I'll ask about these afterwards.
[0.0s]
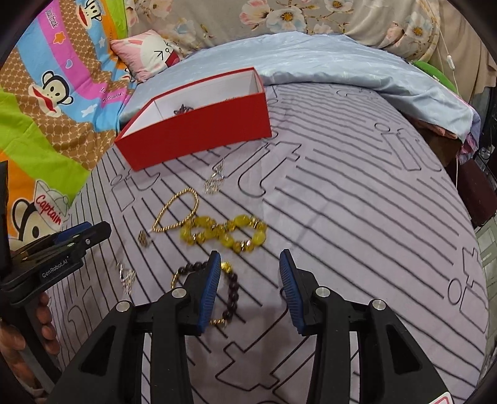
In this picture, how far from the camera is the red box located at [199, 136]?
23.7 cm

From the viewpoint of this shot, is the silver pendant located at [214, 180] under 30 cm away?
yes

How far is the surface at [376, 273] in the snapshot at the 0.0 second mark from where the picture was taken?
12.3 cm

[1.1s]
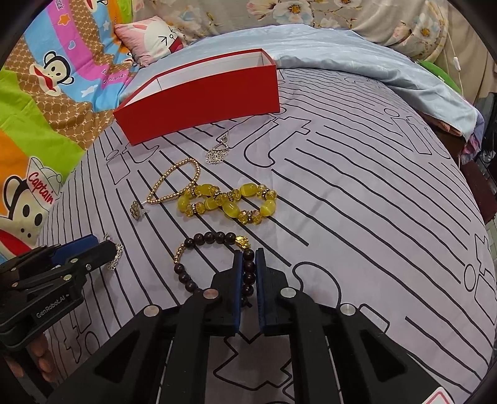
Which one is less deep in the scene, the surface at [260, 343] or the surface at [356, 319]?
the surface at [356, 319]

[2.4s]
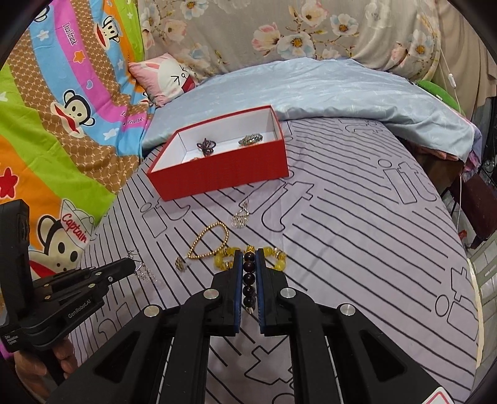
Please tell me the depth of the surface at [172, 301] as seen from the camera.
19.9 cm

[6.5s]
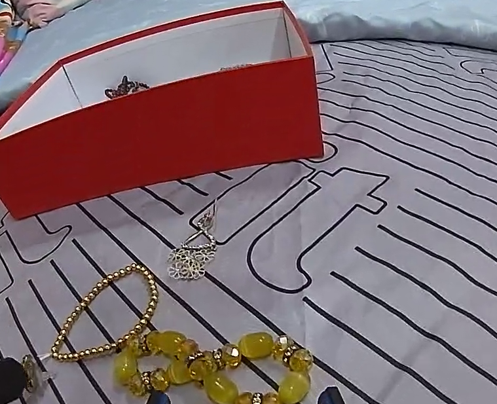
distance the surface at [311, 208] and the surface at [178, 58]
24.4 cm

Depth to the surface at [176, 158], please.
24.5 cm

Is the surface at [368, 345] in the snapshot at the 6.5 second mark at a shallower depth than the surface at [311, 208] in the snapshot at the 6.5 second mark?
yes

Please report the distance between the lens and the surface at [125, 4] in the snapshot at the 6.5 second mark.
69.8 cm

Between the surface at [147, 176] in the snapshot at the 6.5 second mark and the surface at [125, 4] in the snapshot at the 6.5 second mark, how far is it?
60.6 cm

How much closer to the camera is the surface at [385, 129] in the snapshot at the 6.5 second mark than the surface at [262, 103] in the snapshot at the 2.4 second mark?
21.6 cm

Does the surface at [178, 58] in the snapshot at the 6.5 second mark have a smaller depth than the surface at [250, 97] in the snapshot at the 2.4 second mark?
yes

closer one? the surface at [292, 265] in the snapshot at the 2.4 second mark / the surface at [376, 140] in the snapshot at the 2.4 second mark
the surface at [292, 265] in the snapshot at the 2.4 second mark

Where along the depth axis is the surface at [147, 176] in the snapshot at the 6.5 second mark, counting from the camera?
25.3 cm

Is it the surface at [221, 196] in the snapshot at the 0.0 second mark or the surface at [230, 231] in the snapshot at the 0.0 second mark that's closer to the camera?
the surface at [230, 231] in the snapshot at the 0.0 second mark

